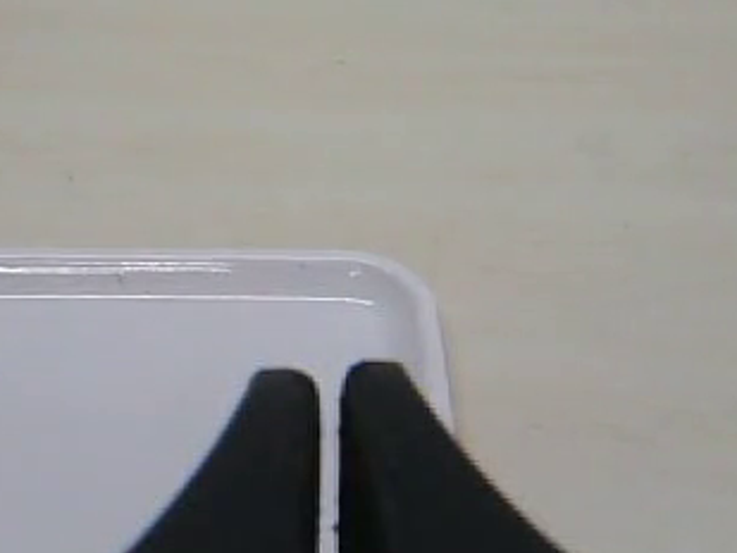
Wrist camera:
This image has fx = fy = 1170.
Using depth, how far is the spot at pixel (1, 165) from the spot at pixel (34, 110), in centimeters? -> about 4.4 centimeters
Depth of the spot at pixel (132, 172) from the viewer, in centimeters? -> about 48.7 centimeters
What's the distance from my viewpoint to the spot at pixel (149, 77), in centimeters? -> about 54.7 centimeters
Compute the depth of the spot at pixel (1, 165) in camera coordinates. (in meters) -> about 0.488 meters
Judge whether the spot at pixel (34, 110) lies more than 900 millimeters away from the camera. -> no
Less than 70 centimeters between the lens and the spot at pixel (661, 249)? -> yes
